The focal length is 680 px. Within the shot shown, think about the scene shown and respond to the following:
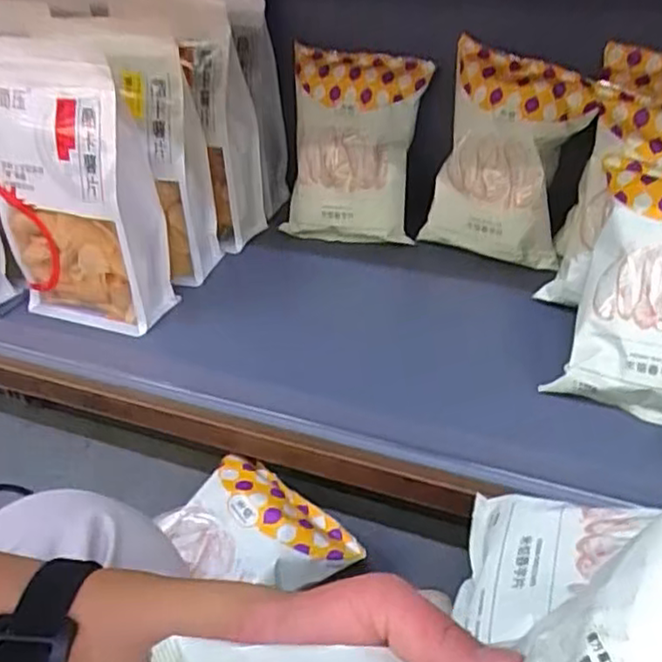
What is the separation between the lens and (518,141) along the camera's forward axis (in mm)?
686

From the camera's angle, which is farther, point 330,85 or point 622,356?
point 330,85

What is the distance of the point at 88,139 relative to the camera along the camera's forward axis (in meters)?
0.656

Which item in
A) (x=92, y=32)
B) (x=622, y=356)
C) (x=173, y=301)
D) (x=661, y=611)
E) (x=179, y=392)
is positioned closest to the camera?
(x=661, y=611)

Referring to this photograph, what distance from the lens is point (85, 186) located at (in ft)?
2.149

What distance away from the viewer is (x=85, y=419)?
79.7 centimetres

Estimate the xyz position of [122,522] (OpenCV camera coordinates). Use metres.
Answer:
(-0.126, 0.115, 0.409)

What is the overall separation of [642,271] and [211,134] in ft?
1.620

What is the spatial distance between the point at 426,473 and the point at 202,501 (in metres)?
0.187

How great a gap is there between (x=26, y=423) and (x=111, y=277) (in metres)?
0.227

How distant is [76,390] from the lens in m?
0.660

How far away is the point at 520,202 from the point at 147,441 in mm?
474

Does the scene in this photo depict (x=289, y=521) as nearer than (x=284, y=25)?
Yes

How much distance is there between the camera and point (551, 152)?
27.86 inches

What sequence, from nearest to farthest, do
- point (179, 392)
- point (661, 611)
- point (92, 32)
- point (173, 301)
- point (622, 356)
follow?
point (661, 611)
point (622, 356)
point (179, 392)
point (92, 32)
point (173, 301)

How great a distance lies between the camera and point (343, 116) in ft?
2.527

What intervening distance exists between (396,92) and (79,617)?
0.631 meters

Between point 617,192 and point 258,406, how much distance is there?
0.355m

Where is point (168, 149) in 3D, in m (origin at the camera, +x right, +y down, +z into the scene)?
(-0.168, -0.187, 0.723)

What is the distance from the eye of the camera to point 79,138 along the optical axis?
2.171 feet

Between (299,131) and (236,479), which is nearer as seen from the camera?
(236,479)

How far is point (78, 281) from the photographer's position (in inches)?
28.38

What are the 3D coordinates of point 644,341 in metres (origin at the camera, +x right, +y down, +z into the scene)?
(0.246, 0.008, 0.531)
